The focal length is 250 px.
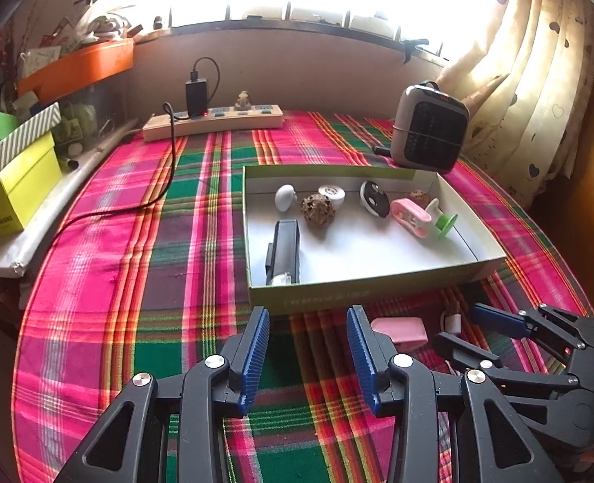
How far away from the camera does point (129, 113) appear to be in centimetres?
46.6

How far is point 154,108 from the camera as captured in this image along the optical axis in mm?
484

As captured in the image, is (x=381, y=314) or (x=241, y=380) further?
(x=381, y=314)

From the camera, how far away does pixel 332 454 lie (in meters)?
0.105

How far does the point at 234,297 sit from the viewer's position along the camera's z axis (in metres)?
0.177

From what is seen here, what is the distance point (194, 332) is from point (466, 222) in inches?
11.43

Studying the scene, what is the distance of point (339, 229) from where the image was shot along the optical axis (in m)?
0.237

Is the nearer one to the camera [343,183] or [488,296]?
[488,296]

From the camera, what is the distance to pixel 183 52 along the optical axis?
0.414m

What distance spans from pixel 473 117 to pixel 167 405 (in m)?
0.762

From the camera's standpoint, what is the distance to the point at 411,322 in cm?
15.0

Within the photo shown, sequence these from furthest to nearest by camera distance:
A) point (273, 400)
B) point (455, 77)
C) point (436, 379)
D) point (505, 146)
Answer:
point (505, 146)
point (455, 77)
point (273, 400)
point (436, 379)

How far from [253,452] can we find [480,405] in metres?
0.121

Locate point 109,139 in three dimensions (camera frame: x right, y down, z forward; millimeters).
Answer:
(-396, -217, 390)

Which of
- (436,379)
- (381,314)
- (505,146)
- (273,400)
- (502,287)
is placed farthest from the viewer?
(505,146)

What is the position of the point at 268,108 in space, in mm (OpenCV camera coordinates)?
(-55, -253, 432)

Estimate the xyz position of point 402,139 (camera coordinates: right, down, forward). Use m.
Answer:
(0.152, -0.151, 0.324)

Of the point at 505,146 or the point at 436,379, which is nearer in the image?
the point at 436,379

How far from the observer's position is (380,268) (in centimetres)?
20.8

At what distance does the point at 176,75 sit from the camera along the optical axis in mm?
446

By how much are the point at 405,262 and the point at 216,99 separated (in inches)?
21.60

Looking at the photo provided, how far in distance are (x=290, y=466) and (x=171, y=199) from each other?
0.869 feet

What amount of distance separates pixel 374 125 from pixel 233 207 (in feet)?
1.375
